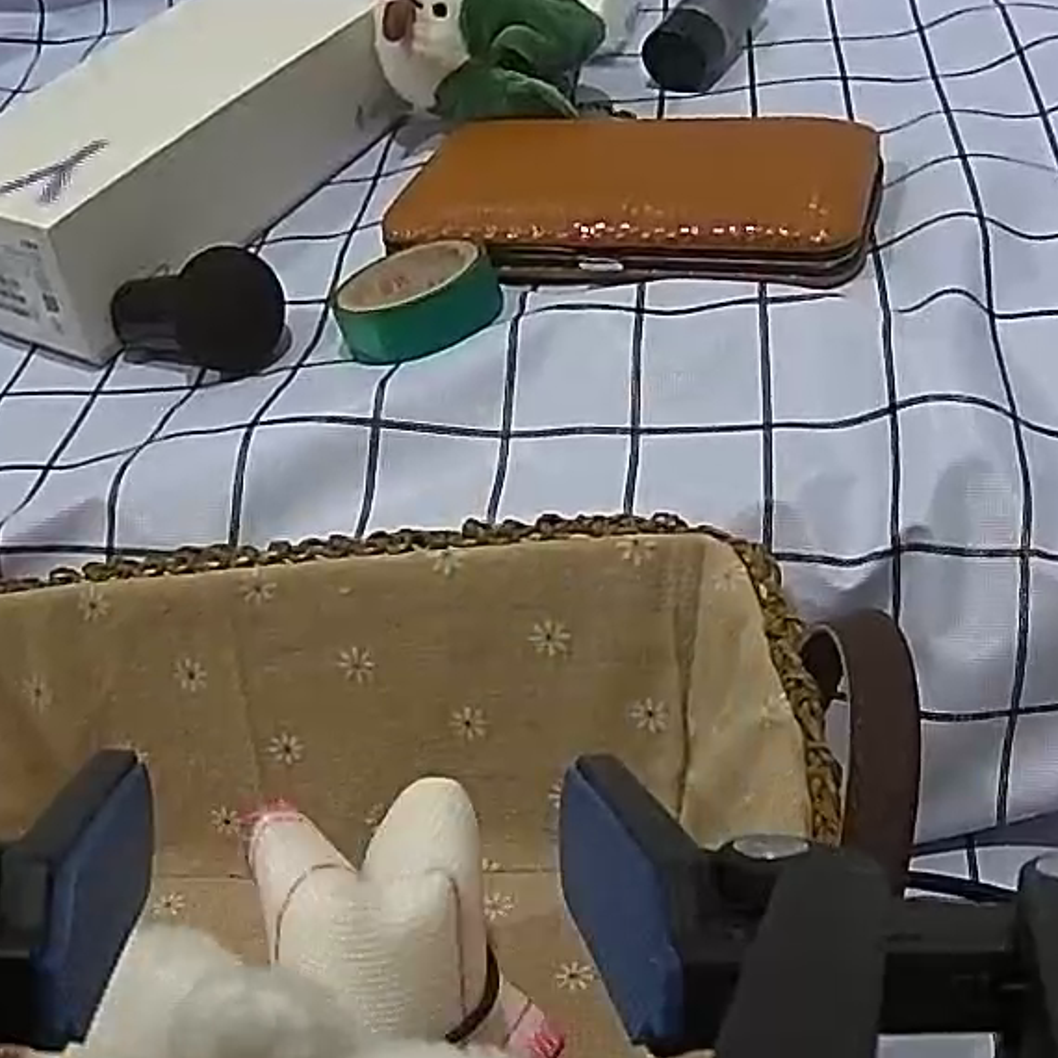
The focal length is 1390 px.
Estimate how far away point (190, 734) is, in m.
0.374
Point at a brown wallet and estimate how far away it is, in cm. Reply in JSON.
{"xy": [559, 197], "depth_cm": 43.0}
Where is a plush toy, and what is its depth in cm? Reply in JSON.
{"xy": [476, 39], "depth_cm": 47.9}
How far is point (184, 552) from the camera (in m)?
0.367
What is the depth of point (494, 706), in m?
0.351
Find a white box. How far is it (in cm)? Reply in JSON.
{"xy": [229, 106], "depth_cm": 46.7}
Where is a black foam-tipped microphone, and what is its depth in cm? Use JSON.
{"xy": [218, 316], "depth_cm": 42.1}
